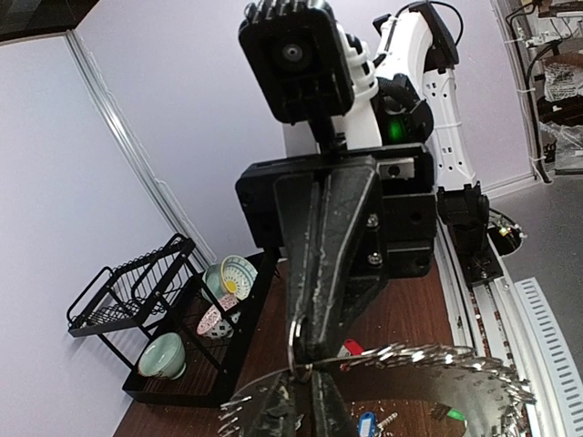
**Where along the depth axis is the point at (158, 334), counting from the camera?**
676mm

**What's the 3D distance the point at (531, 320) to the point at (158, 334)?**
775mm

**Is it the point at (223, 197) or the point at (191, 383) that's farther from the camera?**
the point at (223, 197)

